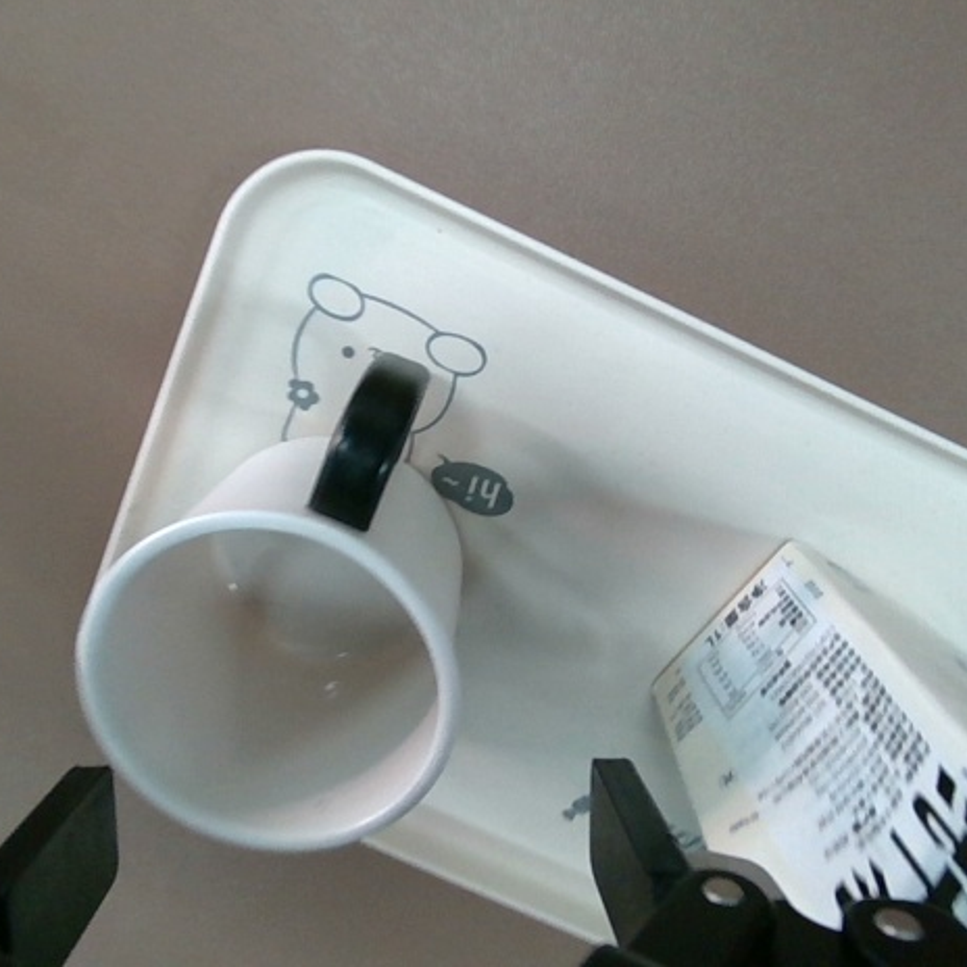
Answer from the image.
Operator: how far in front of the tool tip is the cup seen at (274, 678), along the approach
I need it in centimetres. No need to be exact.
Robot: approx. 11cm
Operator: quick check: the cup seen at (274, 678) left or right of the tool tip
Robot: left
